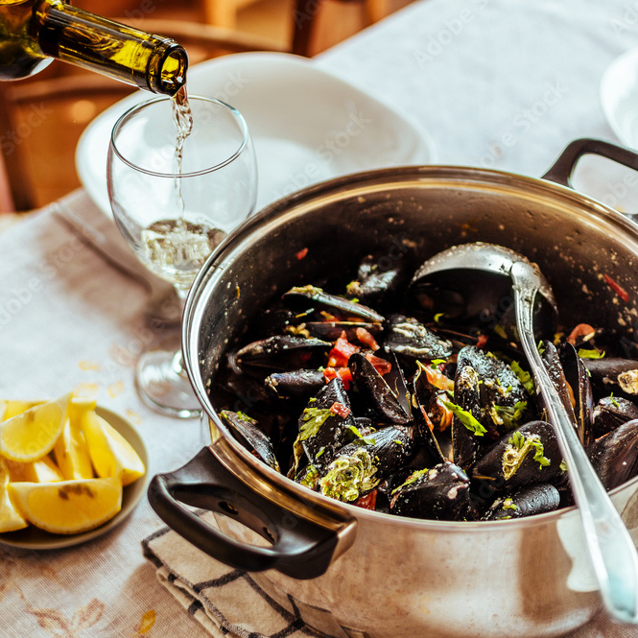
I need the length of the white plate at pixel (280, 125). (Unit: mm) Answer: About 259 mm
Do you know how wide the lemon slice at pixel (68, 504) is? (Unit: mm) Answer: About 28 mm
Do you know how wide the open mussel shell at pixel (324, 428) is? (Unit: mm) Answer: About 29 mm
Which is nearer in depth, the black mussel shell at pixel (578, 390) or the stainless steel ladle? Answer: The stainless steel ladle
